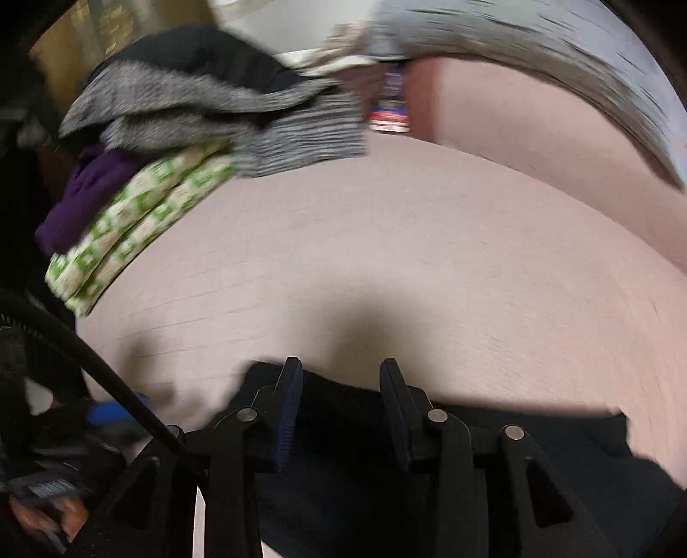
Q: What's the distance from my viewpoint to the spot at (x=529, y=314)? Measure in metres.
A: 0.217
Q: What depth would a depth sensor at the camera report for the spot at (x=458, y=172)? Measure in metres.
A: 0.363
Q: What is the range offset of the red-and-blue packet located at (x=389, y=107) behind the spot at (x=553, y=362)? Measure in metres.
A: 0.273
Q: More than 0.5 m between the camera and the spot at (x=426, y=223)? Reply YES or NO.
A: NO
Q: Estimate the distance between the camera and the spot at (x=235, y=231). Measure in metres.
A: 0.365
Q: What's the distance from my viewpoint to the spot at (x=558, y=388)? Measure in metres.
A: 0.172
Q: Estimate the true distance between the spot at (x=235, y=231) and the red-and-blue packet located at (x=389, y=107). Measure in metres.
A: 0.416
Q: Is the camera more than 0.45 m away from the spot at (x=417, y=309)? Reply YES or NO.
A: NO
